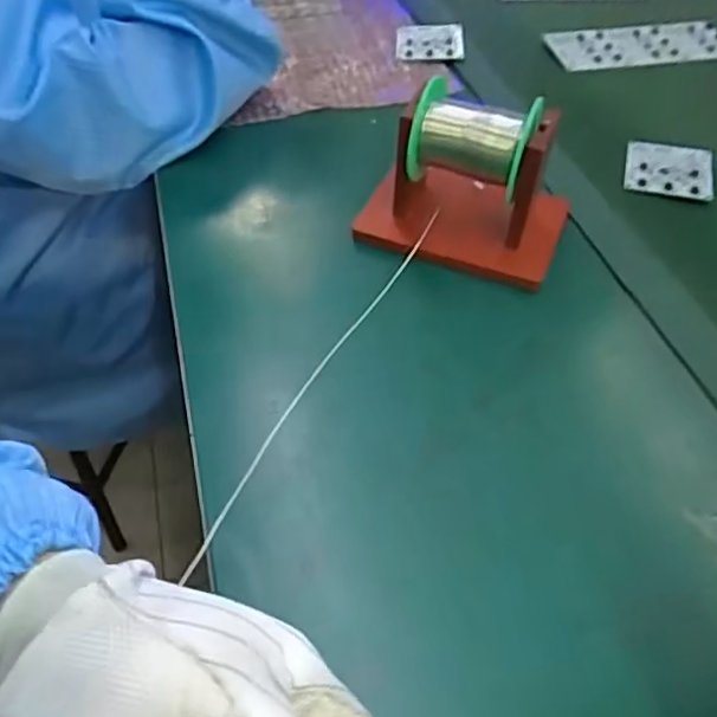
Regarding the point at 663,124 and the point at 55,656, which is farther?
the point at 663,124

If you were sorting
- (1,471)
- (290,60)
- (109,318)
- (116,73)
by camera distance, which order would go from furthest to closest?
1. (109,318)
2. (290,60)
3. (116,73)
4. (1,471)

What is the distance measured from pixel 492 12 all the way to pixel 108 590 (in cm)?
81.1

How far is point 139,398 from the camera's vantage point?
0.897m

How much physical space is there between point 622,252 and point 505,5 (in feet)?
1.600

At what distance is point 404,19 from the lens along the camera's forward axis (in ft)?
2.304

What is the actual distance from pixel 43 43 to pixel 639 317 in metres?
0.454

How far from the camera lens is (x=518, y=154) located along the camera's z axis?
1.368 ft

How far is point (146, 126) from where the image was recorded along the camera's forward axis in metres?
0.503

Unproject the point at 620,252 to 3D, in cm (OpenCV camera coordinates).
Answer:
(18.5, -7.5, 46.8)

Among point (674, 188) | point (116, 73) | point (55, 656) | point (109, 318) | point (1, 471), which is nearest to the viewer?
point (55, 656)

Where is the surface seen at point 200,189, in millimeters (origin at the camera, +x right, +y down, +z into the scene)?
(-135, -144, 564)

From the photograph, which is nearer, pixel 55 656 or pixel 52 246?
pixel 55 656

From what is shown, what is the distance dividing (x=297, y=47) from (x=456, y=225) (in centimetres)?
28.6

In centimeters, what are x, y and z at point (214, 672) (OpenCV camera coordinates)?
(-4.4, 9.5, 20.1)

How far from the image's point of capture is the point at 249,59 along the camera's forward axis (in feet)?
1.874

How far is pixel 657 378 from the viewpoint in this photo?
0.400 meters

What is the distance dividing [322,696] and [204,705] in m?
0.050

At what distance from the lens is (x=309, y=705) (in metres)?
0.228

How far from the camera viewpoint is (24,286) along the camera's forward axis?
0.702 m

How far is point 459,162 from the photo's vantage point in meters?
0.438

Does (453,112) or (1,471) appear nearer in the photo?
(1,471)

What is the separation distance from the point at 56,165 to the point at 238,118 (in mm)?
158
